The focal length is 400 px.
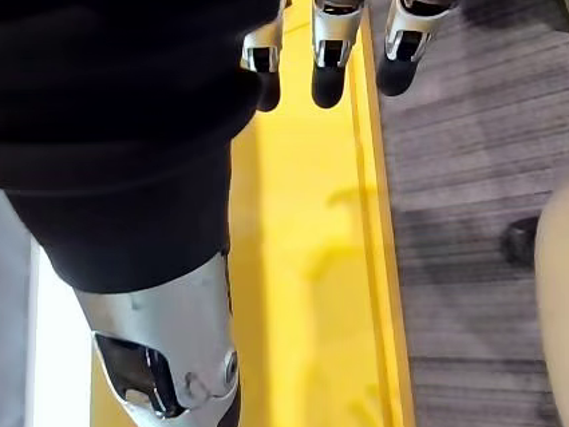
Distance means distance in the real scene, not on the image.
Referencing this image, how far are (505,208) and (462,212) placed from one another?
0.053m

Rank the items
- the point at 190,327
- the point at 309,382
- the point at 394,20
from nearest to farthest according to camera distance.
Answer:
the point at 190,327 → the point at 394,20 → the point at 309,382

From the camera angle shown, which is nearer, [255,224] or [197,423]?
[197,423]

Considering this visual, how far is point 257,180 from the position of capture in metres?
0.509

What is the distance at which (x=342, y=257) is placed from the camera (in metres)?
0.448

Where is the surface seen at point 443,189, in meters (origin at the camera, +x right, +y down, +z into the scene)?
(0.235, -0.037, 0.610)

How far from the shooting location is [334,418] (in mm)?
430

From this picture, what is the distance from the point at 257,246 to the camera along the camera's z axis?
497 mm

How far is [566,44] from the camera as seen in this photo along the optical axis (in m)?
0.554

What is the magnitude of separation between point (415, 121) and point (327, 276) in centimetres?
32.8

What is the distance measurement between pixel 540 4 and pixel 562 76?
115 millimetres

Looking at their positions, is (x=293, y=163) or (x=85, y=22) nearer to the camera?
(x=85, y=22)

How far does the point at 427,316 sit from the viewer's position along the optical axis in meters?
0.600

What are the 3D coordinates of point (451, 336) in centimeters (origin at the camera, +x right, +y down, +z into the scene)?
(23.1, 16.9, 58.3)

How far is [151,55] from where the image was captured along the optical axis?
0.046 metres

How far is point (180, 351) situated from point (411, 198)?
603 mm

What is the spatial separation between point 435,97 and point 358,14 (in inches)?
21.19

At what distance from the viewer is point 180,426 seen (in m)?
0.075

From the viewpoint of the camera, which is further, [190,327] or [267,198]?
[267,198]

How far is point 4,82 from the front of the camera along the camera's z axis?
0.044m

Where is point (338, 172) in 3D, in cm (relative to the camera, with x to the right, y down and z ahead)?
(6.1, -4.8, 46.3)

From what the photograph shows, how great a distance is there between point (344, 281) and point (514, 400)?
296mm

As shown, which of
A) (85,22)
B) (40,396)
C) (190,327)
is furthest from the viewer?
(40,396)
